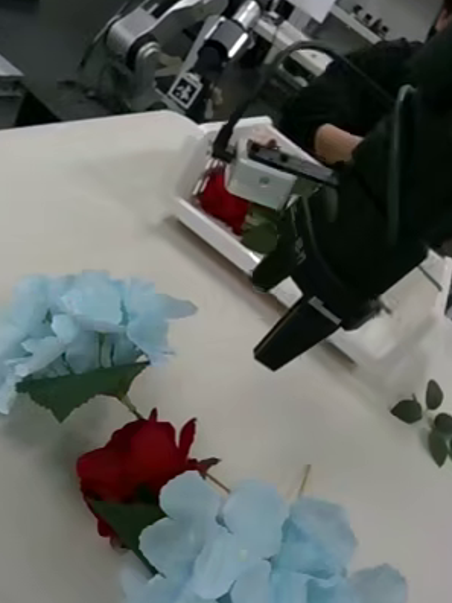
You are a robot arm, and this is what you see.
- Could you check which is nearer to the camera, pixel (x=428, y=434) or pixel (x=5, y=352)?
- Pixel (x=5, y=352)
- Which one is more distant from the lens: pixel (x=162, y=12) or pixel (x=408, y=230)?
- Pixel (x=162, y=12)
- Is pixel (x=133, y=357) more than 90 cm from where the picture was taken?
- No
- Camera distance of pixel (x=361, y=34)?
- 565.3 cm
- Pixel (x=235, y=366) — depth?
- 59.8 cm
